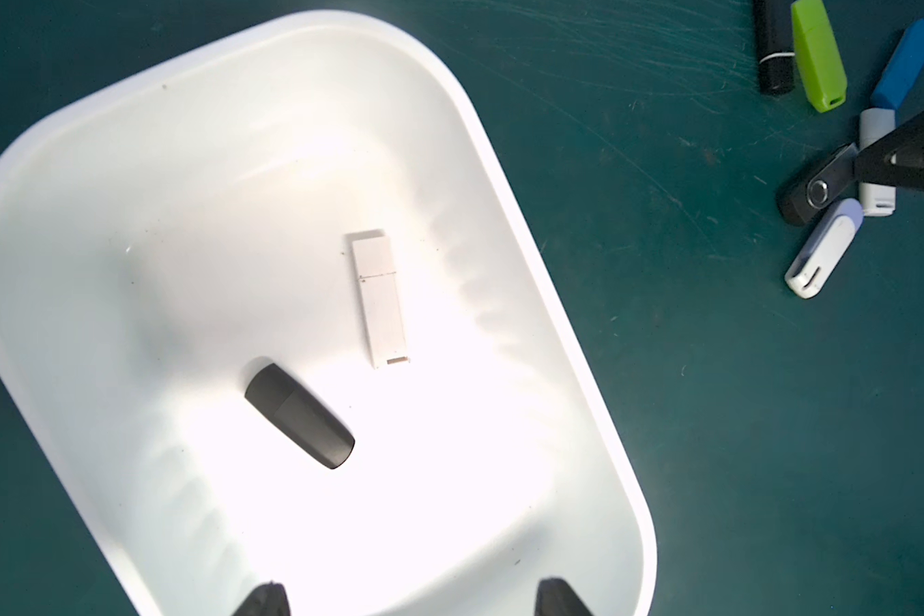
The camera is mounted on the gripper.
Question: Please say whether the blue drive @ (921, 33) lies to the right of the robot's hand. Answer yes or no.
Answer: Yes

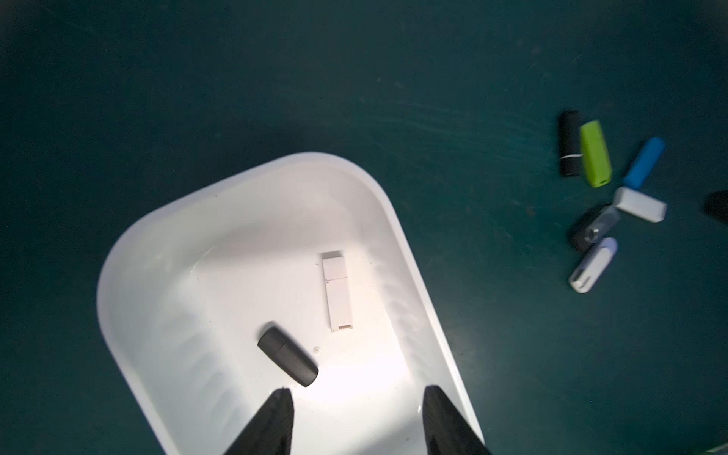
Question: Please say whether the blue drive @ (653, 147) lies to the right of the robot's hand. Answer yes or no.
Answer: Yes

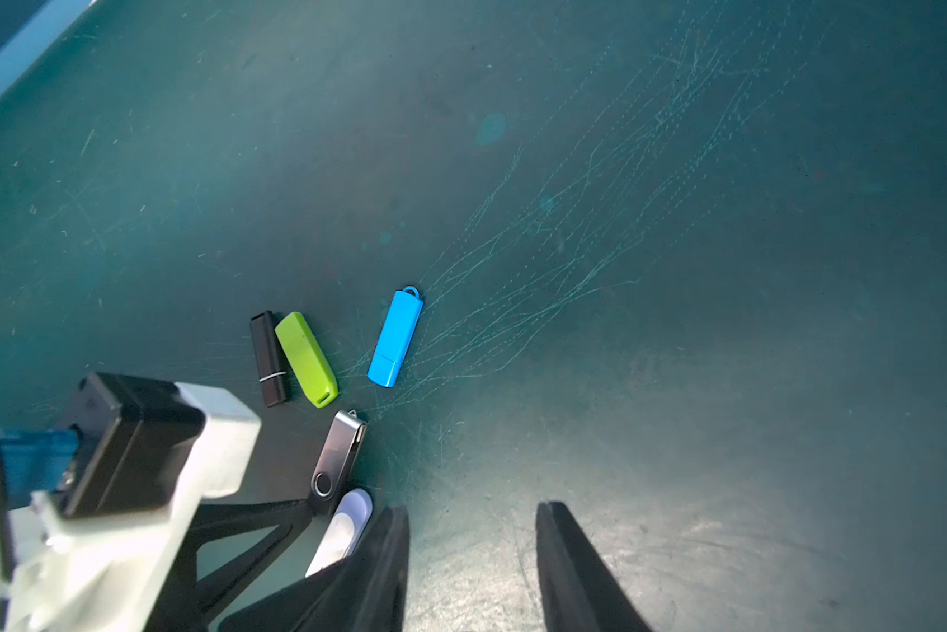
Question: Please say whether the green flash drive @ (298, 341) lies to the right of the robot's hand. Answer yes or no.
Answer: No

